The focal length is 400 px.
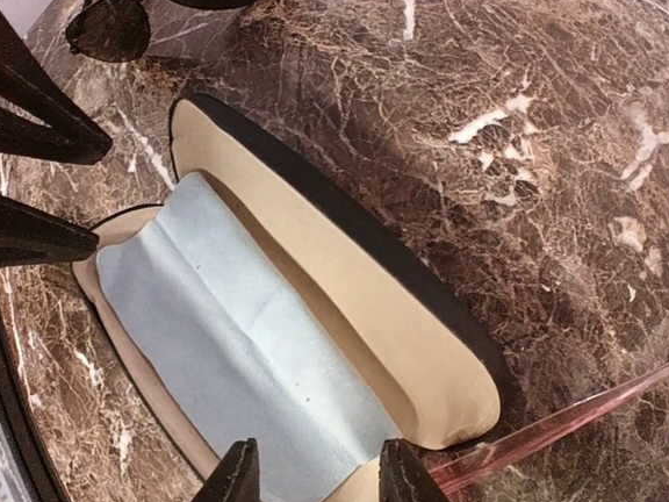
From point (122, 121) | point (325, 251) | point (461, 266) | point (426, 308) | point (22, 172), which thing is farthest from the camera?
point (22, 172)

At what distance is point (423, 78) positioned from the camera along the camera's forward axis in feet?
0.511

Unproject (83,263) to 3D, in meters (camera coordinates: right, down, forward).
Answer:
(-0.102, 0.005, 0.140)

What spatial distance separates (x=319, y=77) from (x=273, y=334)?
115 millimetres

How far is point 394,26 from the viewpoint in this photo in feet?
0.538

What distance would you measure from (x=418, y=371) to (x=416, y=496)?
42 mm

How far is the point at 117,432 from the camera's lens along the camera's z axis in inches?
6.95

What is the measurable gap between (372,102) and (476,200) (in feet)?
0.198

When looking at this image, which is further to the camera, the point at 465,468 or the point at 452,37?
the point at 452,37

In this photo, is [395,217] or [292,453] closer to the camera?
[292,453]

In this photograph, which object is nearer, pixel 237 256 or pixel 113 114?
pixel 237 256

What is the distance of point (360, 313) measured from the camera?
0.115 m

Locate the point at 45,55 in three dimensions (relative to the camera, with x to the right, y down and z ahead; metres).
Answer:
(-0.263, -0.182, 0.268)

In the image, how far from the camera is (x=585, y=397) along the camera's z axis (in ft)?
0.389

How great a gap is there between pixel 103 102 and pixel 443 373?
25.2 centimetres

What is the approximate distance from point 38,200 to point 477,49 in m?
0.288

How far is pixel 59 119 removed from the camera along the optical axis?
10.6 centimetres

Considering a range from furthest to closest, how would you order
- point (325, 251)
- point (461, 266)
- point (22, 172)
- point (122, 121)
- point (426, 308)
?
point (22, 172), point (122, 121), point (461, 266), point (325, 251), point (426, 308)

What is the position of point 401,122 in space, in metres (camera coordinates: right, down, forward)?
(0.028, -0.052, 0.156)

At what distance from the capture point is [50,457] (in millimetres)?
192

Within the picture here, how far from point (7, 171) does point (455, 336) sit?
357mm

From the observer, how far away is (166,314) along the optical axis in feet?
0.472

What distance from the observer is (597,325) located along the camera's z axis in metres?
0.122
